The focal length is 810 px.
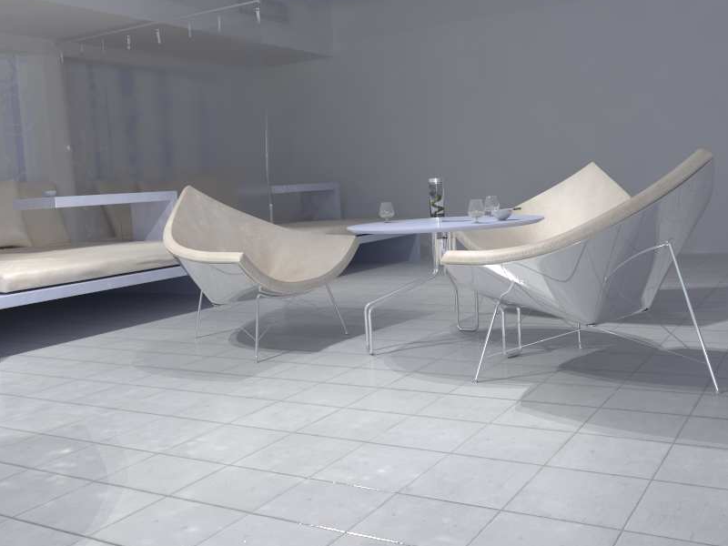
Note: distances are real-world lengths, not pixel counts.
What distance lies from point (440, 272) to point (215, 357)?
302 centimetres

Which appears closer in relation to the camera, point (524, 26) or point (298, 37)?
point (524, 26)

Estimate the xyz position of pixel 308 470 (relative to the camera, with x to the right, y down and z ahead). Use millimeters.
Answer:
(-140, 498, 2051)

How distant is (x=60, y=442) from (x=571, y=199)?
9.74 ft

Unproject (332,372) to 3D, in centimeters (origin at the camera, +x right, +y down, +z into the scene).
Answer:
(-12, 38, 311)

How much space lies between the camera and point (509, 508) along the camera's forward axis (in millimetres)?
1750

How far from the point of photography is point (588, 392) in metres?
2.62

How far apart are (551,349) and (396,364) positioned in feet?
2.11

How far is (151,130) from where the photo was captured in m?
5.91

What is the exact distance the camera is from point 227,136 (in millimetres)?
5561

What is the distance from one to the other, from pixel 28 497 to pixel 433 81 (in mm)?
6187

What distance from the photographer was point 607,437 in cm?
218

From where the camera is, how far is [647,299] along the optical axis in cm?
278

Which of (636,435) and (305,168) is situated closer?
(636,435)

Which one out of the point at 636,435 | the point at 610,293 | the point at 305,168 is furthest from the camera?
the point at 305,168

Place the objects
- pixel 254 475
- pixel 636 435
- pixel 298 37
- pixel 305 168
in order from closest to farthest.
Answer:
pixel 254 475, pixel 636 435, pixel 298 37, pixel 305 168

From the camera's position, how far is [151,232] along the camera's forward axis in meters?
5.88

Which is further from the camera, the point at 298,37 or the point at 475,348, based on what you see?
the point at 298,37

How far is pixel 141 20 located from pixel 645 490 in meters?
5.14

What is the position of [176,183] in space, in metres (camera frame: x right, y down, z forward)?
(-1.37, -0.66, 5.86)

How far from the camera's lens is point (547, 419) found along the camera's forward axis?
2359 millimetres

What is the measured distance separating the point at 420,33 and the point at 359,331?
4.41 metres

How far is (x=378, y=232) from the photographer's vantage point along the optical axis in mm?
3133
